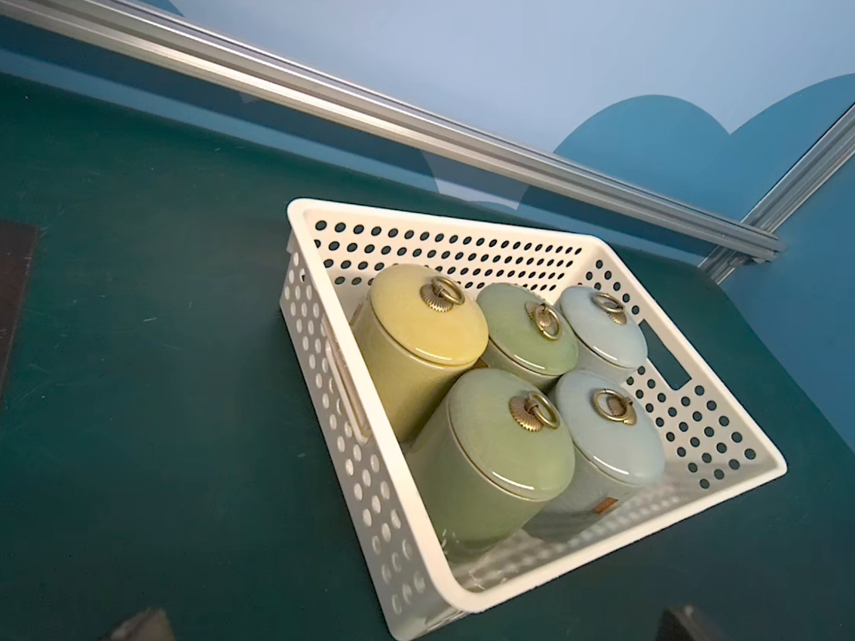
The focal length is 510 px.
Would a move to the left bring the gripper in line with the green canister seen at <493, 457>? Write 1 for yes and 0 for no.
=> 0
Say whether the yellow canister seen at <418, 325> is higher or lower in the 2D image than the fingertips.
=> higher
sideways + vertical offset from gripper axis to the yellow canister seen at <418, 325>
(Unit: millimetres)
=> right 1 mm; down 39 mm
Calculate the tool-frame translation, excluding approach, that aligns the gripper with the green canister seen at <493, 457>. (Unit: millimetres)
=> right 38 mm; down 77 mm
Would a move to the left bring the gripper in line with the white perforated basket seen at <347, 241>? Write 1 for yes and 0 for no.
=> 1
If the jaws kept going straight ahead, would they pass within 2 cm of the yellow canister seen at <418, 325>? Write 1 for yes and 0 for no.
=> 0
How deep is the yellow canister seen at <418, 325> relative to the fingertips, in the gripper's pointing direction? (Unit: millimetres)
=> ~191 mm
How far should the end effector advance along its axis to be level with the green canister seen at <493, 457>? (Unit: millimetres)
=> ~133 mm
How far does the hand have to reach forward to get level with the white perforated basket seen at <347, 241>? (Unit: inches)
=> ~11.4 in
